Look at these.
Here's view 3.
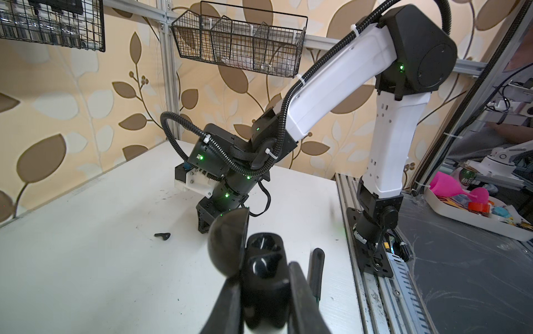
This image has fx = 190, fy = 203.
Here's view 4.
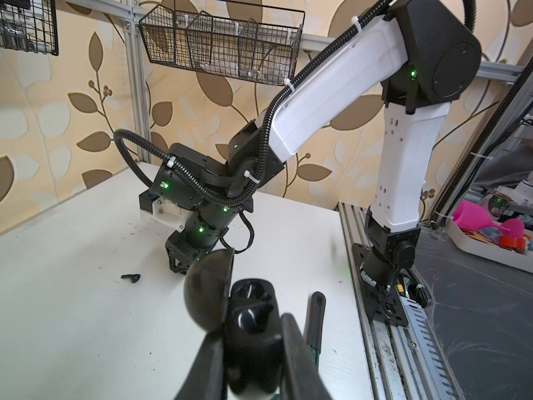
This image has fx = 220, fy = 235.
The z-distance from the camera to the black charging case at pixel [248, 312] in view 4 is 78 millimetres.
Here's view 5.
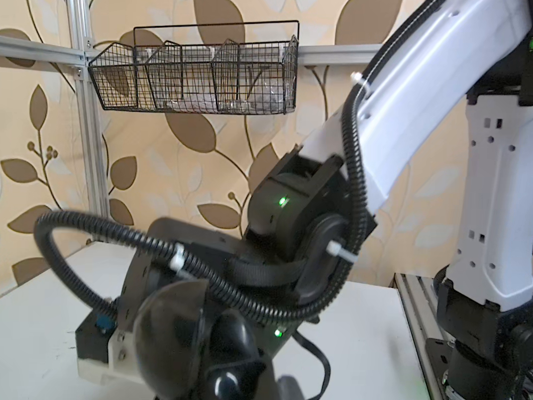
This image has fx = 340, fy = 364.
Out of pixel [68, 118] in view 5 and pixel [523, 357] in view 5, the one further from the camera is pixel [68, 118] in view 5.
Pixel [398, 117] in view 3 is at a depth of 308 millimetres.
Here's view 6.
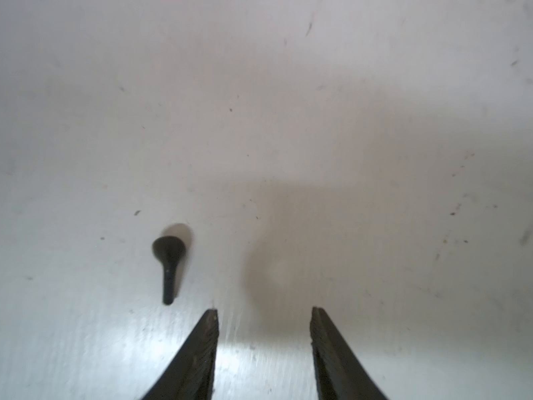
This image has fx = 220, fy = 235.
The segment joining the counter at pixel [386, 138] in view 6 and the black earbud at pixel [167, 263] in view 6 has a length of 137 millimetres.
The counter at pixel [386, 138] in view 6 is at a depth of 131 millimetres.
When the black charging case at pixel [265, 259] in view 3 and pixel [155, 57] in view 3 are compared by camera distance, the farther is pixel [155, 57] in view 3.
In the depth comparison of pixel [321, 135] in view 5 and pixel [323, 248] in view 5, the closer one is pixel [323, 248] in view 5.
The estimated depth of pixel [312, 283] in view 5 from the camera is 215 millimetres.
